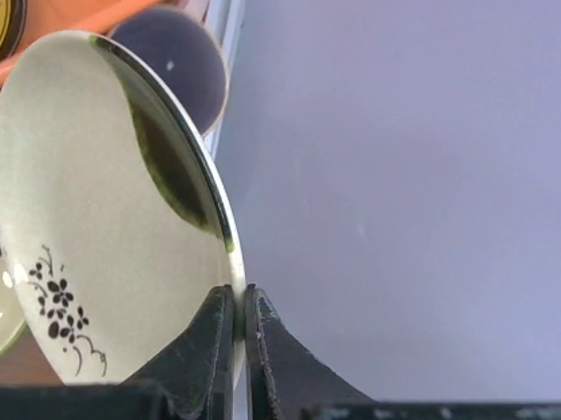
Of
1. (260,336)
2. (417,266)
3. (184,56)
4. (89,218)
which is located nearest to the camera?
(260,336)

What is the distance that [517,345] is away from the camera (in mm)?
250

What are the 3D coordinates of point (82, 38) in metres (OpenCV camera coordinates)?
(-0.061, -0.053, 0.160)

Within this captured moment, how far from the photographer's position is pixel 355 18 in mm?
397

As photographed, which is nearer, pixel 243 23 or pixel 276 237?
pixel 276 237

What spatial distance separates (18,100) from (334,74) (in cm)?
25.3

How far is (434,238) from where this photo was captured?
29.9 cm

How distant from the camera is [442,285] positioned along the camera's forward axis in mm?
289

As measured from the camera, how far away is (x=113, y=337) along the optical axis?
217 millimetres

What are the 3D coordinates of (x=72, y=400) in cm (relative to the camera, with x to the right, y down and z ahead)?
(-1.3, 1.2, 3.2)

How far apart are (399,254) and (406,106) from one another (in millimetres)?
94

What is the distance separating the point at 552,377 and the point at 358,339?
0.385 ft

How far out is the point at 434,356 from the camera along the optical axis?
0.928 ft

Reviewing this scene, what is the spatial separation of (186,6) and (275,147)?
0.135 metres

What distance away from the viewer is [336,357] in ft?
1.115

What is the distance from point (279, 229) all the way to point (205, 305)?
11.57 inches

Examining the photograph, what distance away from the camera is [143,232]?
19.0cm

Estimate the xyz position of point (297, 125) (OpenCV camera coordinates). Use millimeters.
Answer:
(13, -67, 424)

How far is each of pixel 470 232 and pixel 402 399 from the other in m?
0.265

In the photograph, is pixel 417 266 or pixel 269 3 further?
pixel 269 3

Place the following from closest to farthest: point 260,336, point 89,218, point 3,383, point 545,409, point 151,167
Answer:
point 545,409 < point 260,336 < point 151,167 < point 89,218 < point 3,383

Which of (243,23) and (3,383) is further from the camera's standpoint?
(243,23)

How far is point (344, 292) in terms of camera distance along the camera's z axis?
347mm
